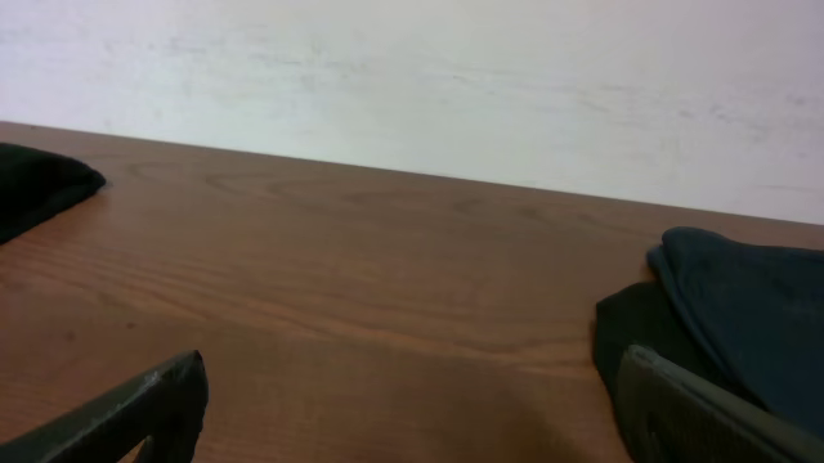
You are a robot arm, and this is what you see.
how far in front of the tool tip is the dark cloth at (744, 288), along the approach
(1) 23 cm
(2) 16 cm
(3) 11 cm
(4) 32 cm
1
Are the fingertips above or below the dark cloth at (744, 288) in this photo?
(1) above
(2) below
2
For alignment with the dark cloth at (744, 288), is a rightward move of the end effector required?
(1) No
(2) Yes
2
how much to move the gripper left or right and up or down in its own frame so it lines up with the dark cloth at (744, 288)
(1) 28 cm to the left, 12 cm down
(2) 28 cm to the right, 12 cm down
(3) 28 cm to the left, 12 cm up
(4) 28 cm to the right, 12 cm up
2
